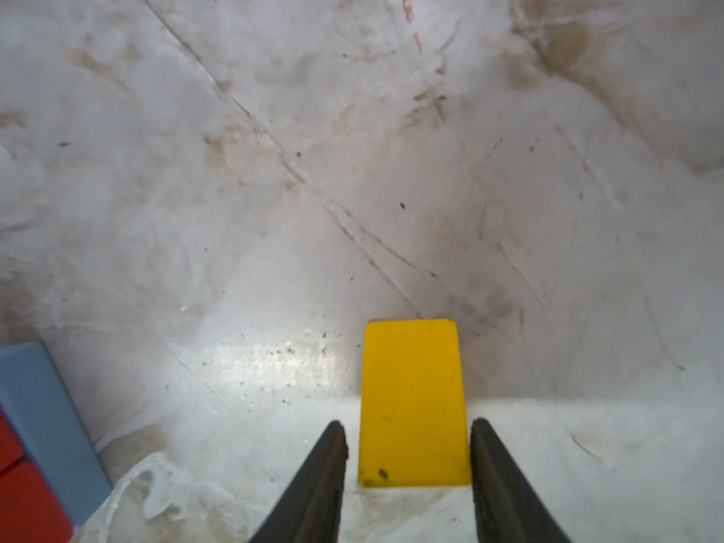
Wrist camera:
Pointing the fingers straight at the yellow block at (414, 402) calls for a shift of 0.3 centimetres to the right and 1.3 centimetres up.
